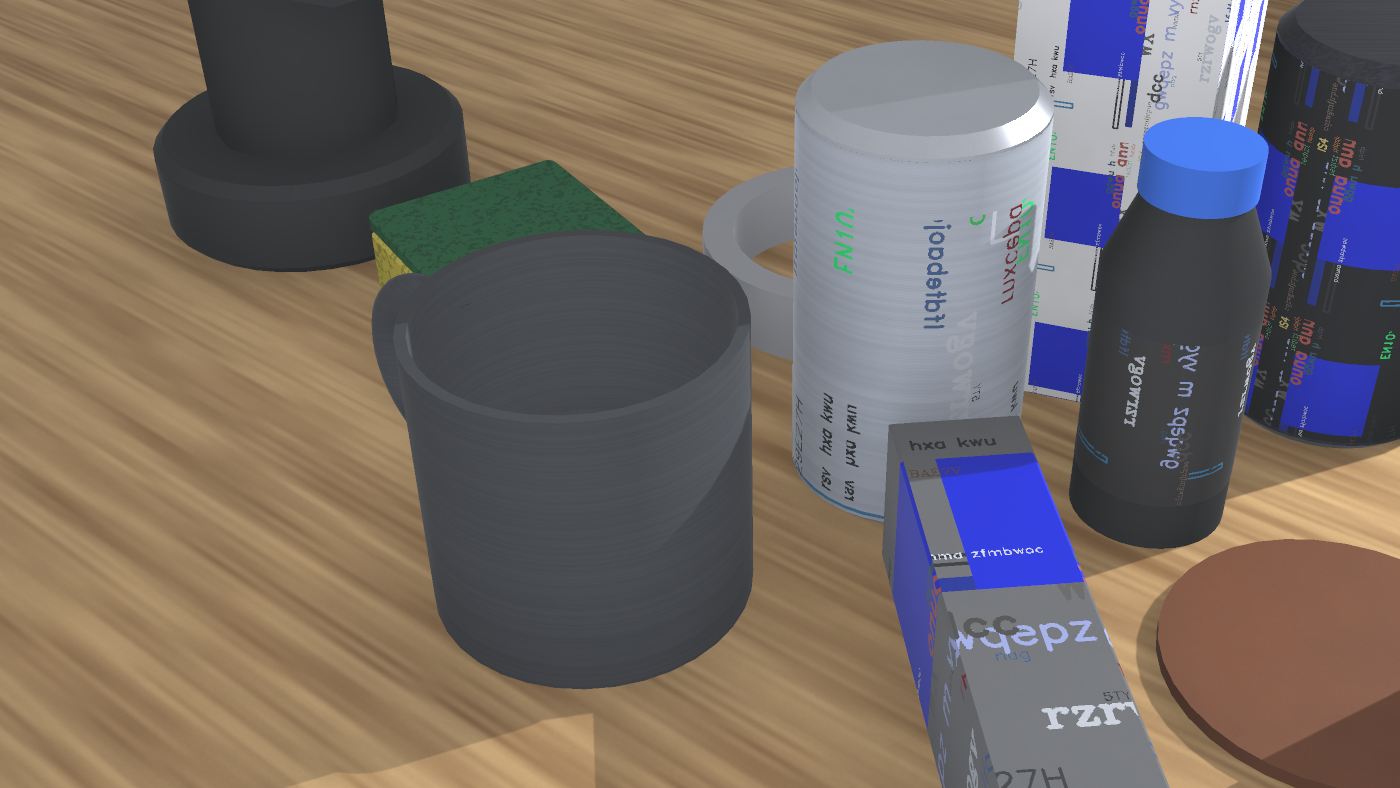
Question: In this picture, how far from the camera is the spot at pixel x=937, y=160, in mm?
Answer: 390 millimetres.

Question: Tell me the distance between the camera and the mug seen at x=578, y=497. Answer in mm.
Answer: About 376 millimetres.

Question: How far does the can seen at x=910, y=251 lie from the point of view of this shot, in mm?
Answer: I'd say 405 millimetres.

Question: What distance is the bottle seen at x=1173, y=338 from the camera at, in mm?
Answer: Maybe 411 millimetres.

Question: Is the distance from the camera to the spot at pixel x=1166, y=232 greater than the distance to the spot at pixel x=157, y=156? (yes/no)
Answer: No.

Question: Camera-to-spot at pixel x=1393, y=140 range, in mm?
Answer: Approximately 424 millimetres.

